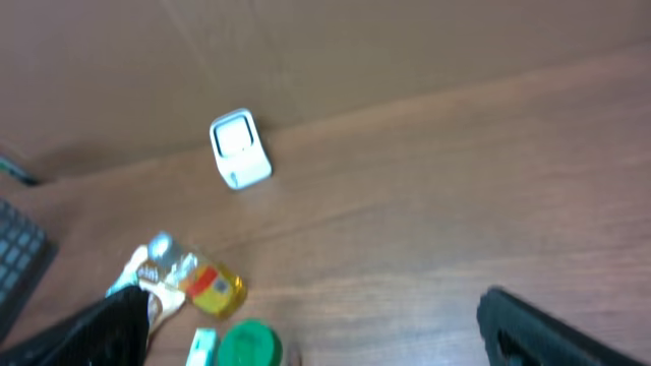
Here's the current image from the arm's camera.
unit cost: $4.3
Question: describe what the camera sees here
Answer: A blurry view of a brown tabletop with a white device standing near the back, a small bottle with a red and yellow label, a round green lid, part of a keyboard at the left edge, and dark gripper fingers at the bottom.

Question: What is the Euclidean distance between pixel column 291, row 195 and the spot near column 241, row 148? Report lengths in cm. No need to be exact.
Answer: 13 cm.

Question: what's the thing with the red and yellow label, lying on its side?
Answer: It looks like a small clear bottle holding yellowish liquid.

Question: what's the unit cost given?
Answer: $4.3

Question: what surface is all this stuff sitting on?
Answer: It's on a brown, wood-look tabletop.

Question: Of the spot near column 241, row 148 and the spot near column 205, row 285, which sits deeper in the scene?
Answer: The spot near column 241, row 148.

